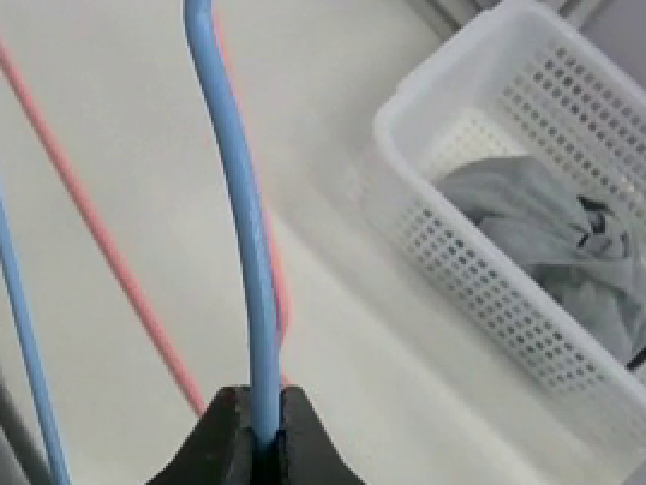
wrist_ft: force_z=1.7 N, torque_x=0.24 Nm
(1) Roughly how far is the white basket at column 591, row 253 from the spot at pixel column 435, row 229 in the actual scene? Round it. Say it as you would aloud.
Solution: Twelve centimetres
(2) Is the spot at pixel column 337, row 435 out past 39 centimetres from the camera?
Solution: Yep
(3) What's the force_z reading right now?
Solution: The force_z reading is 1.7 N.
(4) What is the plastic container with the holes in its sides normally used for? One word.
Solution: Storage
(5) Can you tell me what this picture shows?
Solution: A dark gripper is at a thick blue cord-like strand, with pink and blue strands nearby and a white perforated basket holding grey cloth on a pale surface.
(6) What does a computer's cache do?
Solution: It keeps frequently used data close at hand so it can be accessed faster.
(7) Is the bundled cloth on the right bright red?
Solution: No, it's grey.
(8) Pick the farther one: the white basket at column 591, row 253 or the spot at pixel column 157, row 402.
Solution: The white basket at column 591, row 253
